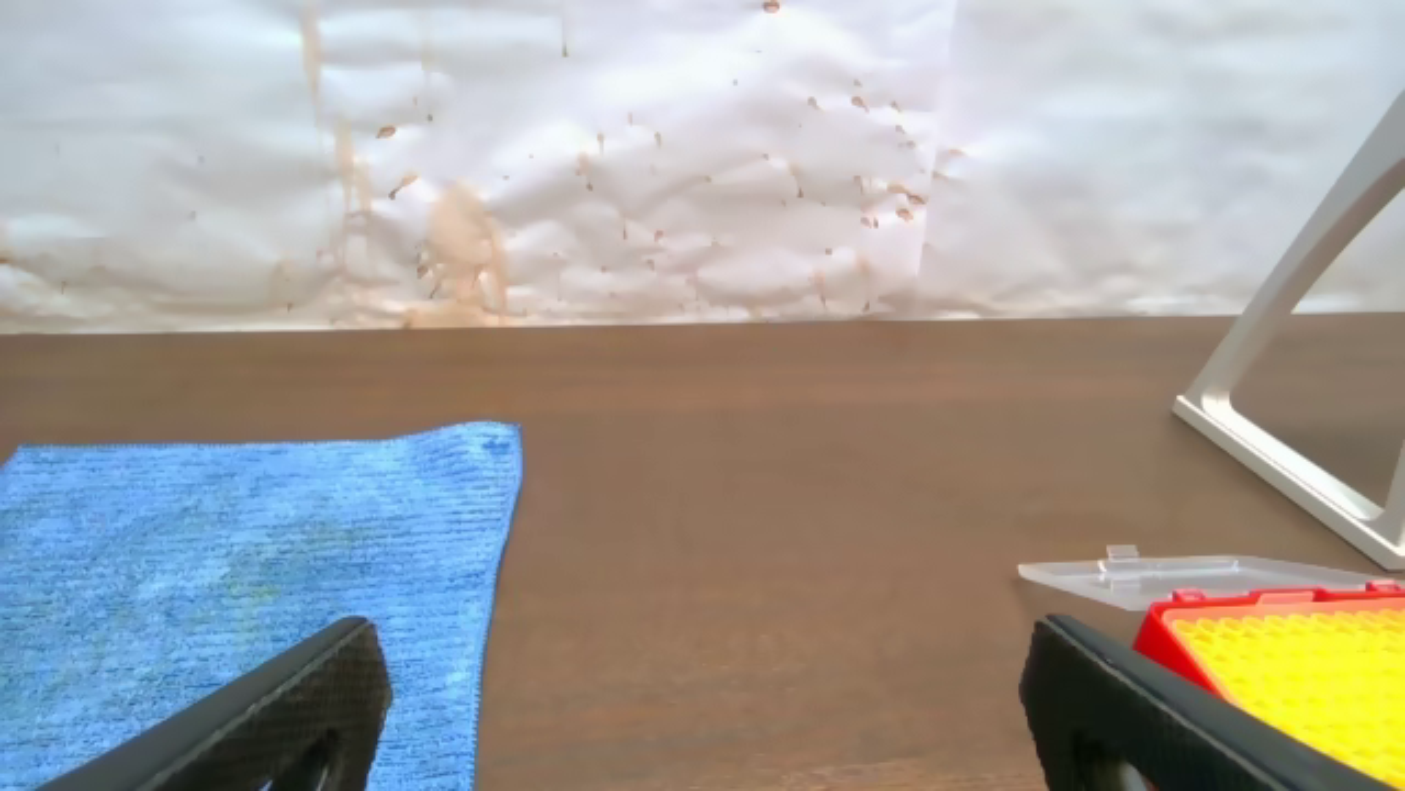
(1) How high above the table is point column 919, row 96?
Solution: about 185 mm
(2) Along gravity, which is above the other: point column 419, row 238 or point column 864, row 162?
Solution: point column 864, row 162
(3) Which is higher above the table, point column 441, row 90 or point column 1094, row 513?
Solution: point column 441, row 90
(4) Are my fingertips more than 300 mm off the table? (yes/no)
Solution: no
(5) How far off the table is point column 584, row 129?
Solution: about 157 mm
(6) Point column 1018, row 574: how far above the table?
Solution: about 0 mm
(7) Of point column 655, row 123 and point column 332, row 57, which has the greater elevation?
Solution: point column 332, row 57
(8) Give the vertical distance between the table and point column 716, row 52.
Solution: about 213 mm
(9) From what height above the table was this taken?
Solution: about 249 mm
